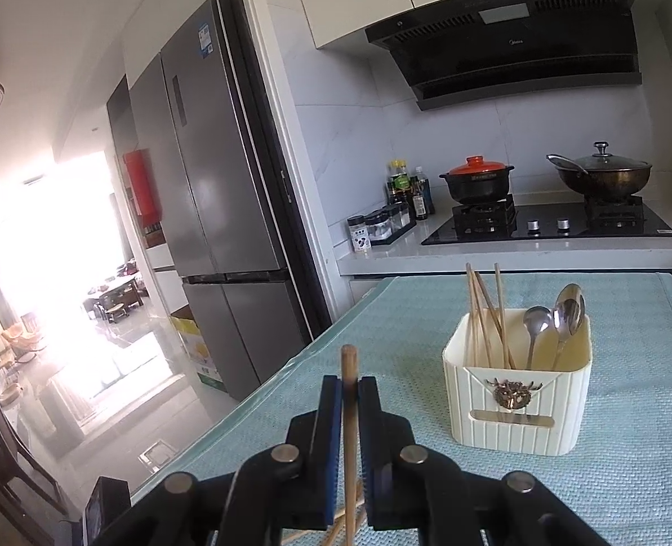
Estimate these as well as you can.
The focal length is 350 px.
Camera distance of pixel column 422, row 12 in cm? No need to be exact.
It's about 79 cm away.
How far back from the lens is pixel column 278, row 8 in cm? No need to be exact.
It's roughly 87 cm from the lens.
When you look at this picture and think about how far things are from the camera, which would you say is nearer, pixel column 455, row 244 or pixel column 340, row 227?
Pixel column 455, row 244 is nearer the lens.
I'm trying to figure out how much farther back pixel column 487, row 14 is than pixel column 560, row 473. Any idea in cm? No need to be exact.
Something like 48 cm.
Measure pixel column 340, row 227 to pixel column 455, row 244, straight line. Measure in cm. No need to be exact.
Just about 37 cm.
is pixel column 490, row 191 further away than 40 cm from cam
Yes.
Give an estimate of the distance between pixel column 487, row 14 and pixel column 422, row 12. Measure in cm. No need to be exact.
Just about 20 cm.
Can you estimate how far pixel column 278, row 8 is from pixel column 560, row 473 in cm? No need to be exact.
They're about 130 cm apart.
